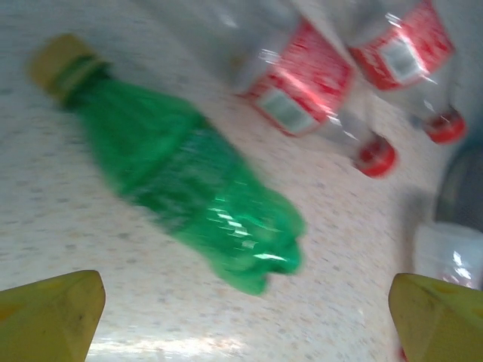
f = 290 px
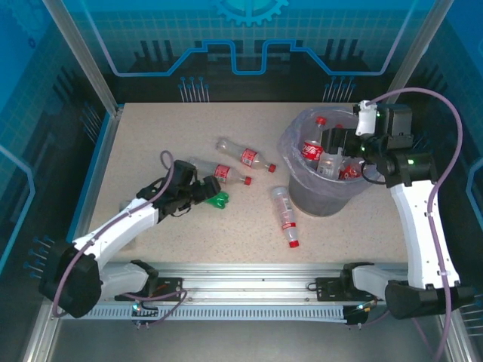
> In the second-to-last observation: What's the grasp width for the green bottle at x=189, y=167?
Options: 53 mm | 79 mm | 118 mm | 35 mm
53 mm
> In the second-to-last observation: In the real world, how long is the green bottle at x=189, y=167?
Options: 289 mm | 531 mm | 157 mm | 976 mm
157 mm
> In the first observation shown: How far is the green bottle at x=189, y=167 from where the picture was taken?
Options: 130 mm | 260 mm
130 mm
